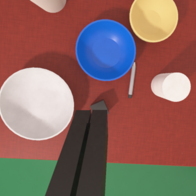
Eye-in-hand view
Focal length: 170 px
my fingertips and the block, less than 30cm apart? yes
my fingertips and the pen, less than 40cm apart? yes
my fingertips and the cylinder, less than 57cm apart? yes
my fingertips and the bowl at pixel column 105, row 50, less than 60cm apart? yes
